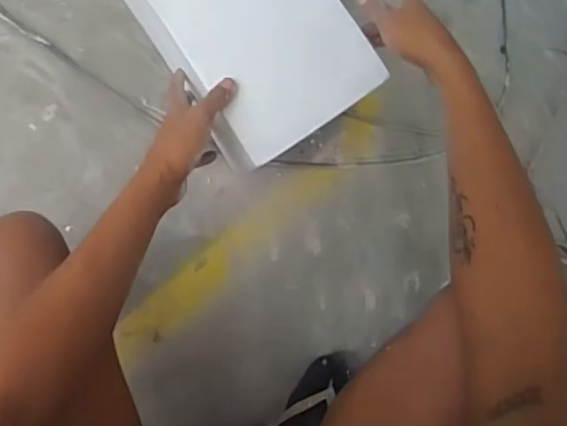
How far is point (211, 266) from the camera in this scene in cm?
74.7

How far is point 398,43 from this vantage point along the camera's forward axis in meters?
0.52

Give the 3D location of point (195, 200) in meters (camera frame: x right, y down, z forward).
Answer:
(-0.123, -0.018, 0.745)

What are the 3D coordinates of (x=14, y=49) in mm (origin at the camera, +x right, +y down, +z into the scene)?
(-386, -237, 683)

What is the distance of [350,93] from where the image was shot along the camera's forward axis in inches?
22.58

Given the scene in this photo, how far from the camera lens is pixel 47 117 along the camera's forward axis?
2.273ft

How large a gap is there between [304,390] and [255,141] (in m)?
0.39

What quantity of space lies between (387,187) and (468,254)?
1.442ft

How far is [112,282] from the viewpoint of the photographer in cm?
42.8

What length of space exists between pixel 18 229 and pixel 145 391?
0.37 meters

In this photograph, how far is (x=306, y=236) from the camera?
0.78 metres

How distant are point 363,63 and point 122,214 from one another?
12.12 inches

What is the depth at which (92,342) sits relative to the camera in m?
0.41

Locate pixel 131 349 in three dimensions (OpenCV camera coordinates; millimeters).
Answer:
(-197, 192, 711)

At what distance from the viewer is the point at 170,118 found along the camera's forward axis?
0.52 metres

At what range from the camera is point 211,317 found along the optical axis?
29.17 inches
